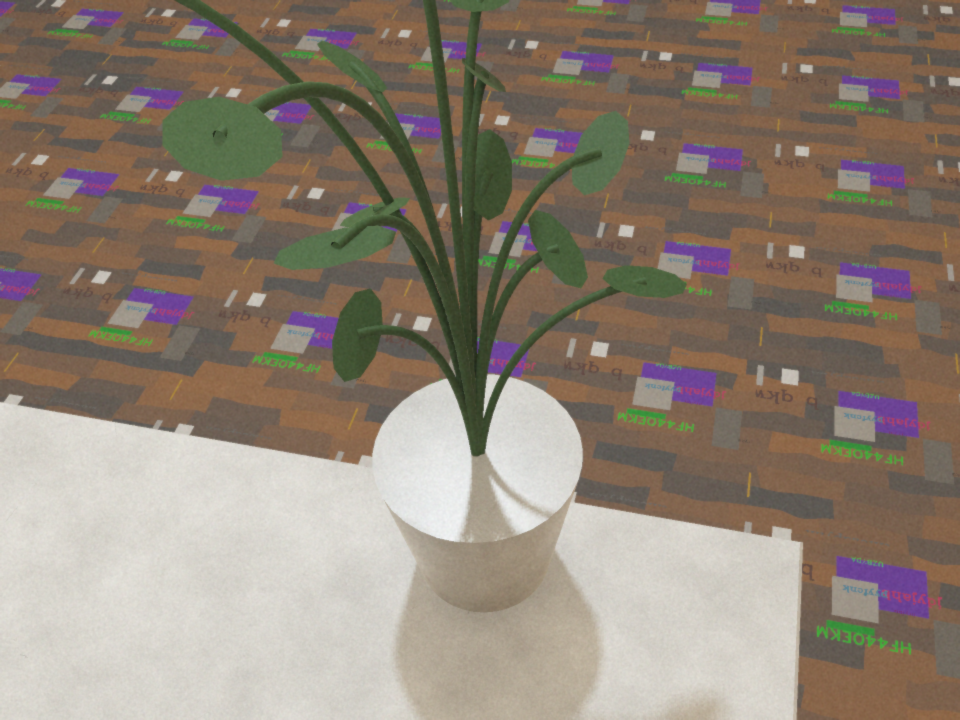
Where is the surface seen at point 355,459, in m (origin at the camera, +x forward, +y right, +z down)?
(1.711, -0.210, 0.168)

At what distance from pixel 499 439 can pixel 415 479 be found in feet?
0.15

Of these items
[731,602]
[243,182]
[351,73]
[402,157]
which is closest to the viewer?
[402,157]

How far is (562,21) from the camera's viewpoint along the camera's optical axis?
2654 millimetres

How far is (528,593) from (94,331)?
161.2cm

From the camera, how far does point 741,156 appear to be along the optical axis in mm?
2229

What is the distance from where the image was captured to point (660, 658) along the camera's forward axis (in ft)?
1.71

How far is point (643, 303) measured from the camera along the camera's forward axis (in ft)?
6.34

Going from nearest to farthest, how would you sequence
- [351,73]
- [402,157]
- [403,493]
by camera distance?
[402,157] → [351,73] → [403,493]

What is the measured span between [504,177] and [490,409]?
0.386ft

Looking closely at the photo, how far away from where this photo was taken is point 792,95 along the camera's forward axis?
2378 mm

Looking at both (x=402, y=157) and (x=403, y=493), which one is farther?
(x=403, y=493)

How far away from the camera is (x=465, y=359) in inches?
17.26

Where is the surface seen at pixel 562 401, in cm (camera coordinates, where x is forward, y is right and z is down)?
(177.7, 14.5, 7.3)

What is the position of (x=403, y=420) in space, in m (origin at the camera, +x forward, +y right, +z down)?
(0.514, -0.039, 0.031)

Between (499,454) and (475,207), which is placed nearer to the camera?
(475,207)

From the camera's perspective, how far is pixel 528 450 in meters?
0.50

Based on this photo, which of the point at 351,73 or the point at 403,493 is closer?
the point at 351,73

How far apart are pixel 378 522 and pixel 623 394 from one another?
123.7cm

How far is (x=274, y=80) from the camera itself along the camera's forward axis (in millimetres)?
2524

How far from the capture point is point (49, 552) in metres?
0.58

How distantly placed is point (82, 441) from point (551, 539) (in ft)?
1.04

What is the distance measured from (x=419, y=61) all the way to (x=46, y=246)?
3.313 ft
